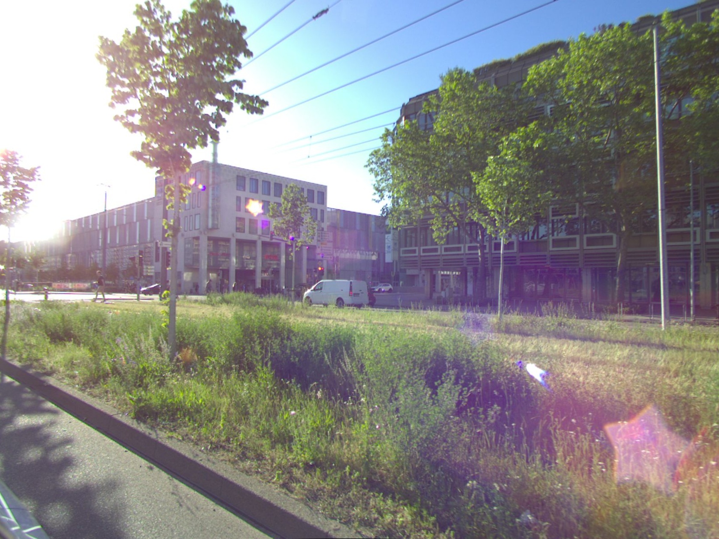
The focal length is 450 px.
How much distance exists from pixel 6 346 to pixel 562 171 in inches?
989

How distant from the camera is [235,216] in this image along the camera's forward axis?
75595 millimetres

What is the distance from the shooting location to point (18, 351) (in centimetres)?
846

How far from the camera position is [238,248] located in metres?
79.5

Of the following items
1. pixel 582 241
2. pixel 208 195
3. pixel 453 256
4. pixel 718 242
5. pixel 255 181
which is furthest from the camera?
pixel 255 181

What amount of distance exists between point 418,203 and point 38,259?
54154 millimetres

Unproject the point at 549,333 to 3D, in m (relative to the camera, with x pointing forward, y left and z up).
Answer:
(11.85, -4.98, -1.63)

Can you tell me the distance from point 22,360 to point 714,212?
38378 mm

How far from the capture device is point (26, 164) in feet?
43.0

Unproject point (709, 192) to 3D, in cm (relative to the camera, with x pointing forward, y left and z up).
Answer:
(3025, -2322, 496)

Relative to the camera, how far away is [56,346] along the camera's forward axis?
903 cm

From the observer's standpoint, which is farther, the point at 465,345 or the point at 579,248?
the point at 579,248

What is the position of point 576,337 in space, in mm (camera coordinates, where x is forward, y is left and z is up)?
(10804, -5160, -1585)

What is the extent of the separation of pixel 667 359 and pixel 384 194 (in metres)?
32.3

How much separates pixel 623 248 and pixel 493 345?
25627 millimetres

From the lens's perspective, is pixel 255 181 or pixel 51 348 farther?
pixel 255 181

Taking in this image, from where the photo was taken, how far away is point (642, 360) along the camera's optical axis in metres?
7.11

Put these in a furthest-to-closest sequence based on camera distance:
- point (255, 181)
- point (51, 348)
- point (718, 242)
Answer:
1. point (255, 181)
2. point (718, 242)
3. point (51, 348)

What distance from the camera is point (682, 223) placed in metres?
36.7

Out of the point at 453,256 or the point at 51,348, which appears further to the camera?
the point at 453,256

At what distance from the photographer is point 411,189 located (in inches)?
1327

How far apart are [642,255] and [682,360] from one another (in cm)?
3029

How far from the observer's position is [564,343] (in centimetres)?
973
